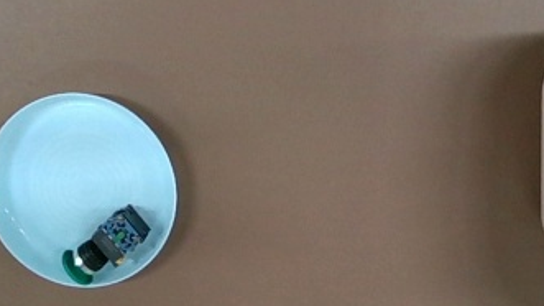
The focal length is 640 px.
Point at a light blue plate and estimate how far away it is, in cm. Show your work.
Location: (43, 171)
Edges: (81, 94), (81, 287)
Span in pixels = 287 - 94 = 193 px
Real span ≈ 17.6 cm
Depth = focal length * real span / span in pixels = 640 * 17.6 / 193 = 58.4 cm
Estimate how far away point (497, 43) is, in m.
0.543
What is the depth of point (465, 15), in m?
0.542
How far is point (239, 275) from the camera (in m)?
0.599
